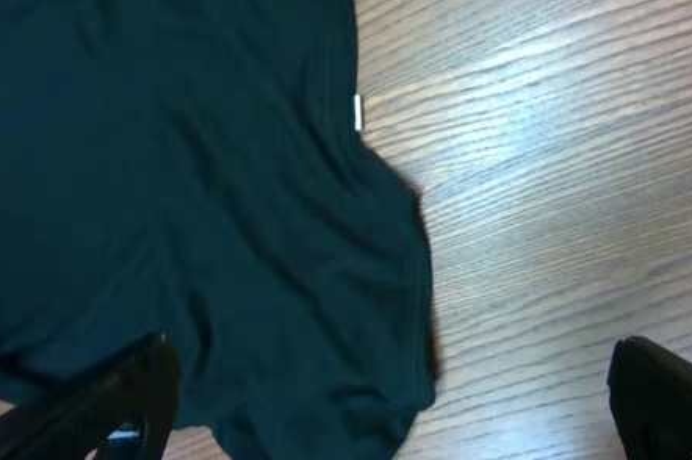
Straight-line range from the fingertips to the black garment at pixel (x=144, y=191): forty centimetres.
